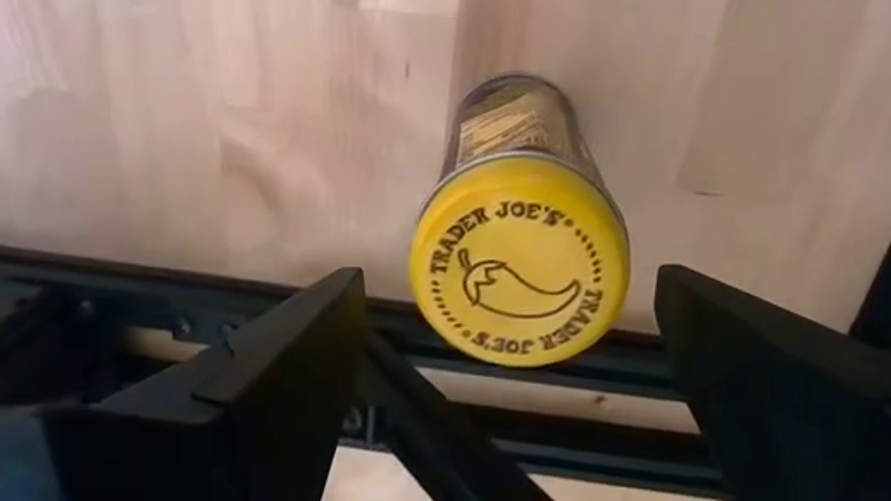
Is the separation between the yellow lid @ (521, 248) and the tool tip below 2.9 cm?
yes
